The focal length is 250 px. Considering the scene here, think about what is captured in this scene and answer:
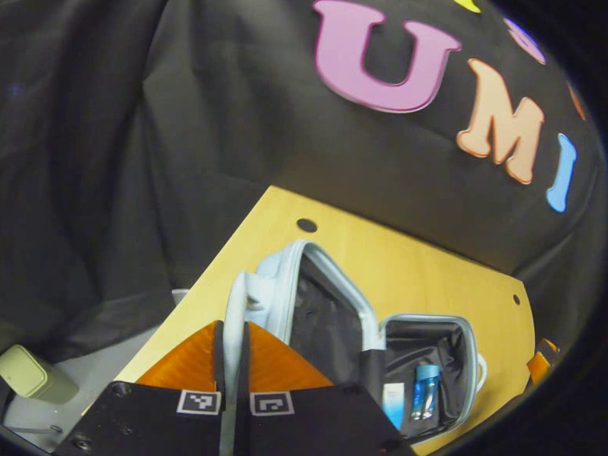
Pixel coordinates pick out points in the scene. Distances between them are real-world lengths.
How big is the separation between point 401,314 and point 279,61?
2.021 ft

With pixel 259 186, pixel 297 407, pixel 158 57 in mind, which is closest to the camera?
pixel 297 407

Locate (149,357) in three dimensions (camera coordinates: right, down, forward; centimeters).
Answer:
(-18.4, 19.8, 23.6)

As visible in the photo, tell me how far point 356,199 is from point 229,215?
402mm

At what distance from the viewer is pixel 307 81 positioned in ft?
1.56

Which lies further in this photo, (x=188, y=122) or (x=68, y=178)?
(x=188, y=122)

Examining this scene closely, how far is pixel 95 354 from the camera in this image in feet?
1.89

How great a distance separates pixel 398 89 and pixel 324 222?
1.347ft

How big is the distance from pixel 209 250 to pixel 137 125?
0.56 metres

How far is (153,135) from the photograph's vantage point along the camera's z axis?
0.54m

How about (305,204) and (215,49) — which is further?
(305,204)

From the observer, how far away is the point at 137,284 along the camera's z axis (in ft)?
2.32

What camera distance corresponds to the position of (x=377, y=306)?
0.46m

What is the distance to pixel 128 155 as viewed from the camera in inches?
19.80

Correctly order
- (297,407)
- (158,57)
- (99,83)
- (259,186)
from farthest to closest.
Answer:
(259,186) > (158,57) > (99,83) > (297,407)

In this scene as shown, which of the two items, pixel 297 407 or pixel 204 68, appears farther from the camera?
pixel 204 68

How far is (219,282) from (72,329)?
0.67m

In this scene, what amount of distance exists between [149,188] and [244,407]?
72.7 cm

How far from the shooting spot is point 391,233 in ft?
2.25

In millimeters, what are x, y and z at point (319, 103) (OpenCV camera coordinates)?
(53, -320, 512)

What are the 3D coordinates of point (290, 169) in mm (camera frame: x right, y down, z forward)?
(-31, -176, 646)

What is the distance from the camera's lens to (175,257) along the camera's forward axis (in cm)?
84.6

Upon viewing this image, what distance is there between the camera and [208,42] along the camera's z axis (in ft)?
1.35
